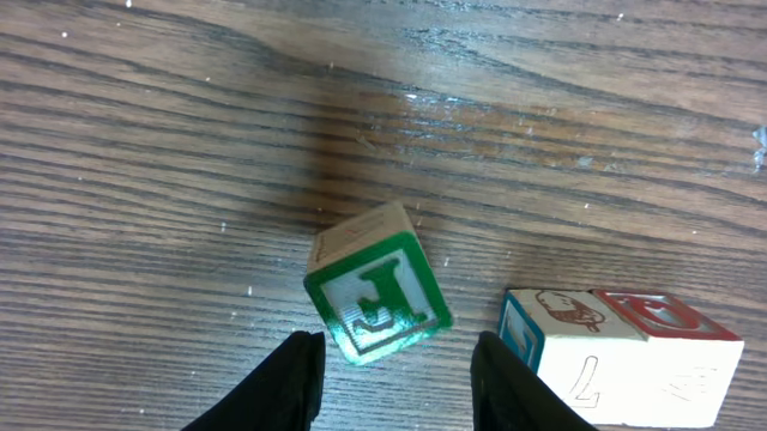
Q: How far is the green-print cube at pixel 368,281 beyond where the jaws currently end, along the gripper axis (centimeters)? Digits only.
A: 0.6
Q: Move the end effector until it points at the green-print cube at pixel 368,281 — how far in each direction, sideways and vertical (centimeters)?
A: left 0.3 / up 1.7
